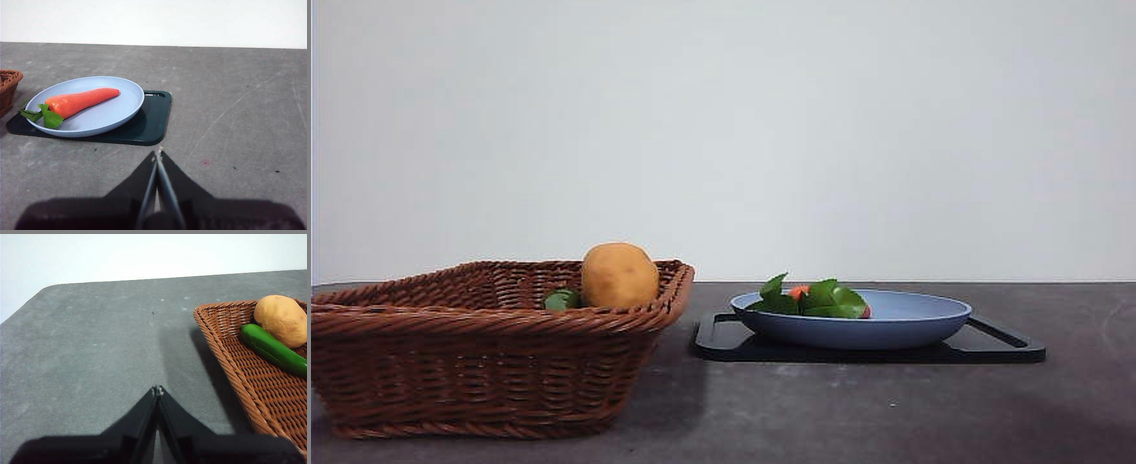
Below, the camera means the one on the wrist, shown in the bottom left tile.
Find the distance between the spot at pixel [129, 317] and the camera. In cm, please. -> I'd estimate 49.4 centimeters.
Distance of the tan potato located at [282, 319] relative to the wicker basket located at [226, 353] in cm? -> They're about 13.1 centimeters apart.
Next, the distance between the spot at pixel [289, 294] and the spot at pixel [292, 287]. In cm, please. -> About 6.0 centimeters.
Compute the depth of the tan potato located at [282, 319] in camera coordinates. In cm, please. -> Approximately 31.8 centimeters.
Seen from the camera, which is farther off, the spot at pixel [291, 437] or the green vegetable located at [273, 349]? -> The green vegetable located at [273, 349] is farther.
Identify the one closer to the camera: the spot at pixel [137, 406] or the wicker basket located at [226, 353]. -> The spot at pixel [137, 406] sits closer.
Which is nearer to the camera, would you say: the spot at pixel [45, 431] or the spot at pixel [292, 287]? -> Going with the spot at pixel [45, 431].
